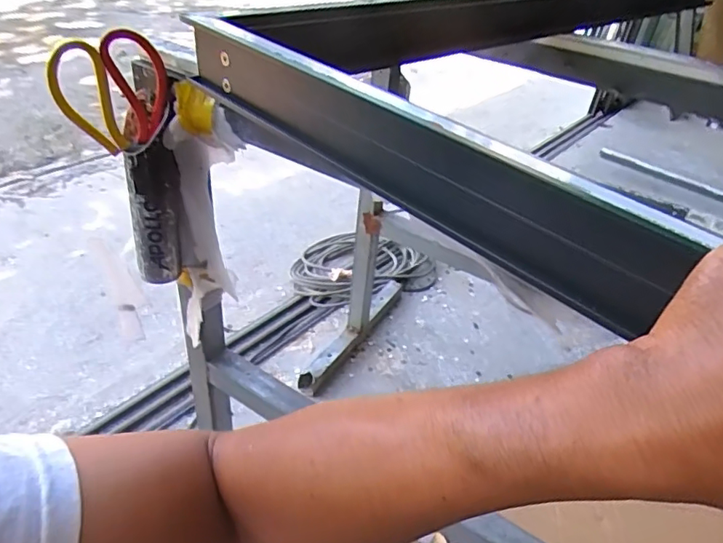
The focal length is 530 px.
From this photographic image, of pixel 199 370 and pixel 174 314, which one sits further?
pixel 174 314

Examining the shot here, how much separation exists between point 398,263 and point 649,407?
136.4 centimetres

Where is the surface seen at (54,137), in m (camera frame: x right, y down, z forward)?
(-1.226, -0.534, 2.138)

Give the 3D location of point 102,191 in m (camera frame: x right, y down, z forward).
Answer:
(-0.896, -0.276, 1.853)

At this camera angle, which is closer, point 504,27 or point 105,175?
point 504,27

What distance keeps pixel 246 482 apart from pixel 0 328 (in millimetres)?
1267

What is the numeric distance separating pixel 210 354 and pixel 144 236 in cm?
22.3

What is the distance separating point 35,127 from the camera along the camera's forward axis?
6.980 ft

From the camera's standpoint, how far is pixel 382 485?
230 mm

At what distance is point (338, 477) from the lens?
24.0 centimetres

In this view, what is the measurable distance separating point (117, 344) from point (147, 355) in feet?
0.325

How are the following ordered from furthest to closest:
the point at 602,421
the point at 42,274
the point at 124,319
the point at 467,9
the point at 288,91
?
1. the point at 42,274
2. the point at 124,319
3. the point at 467,9
4. the point at 288,91
5. the point at 602,421

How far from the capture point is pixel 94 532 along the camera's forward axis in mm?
254

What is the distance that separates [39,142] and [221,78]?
6.952 ft

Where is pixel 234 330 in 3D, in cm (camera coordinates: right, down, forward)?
(-32.2, 15.1, 135.8)

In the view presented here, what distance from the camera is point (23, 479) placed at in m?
0.225

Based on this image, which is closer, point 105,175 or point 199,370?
point 199,370

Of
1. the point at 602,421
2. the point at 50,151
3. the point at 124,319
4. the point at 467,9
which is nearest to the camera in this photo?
the point at 602,421

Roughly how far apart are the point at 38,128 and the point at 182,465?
2.286m

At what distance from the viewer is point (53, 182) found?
1.853 metres

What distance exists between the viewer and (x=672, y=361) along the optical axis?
17.9 centimetres

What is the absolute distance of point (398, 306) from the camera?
1384 mm

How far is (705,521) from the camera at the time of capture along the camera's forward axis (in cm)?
71.0
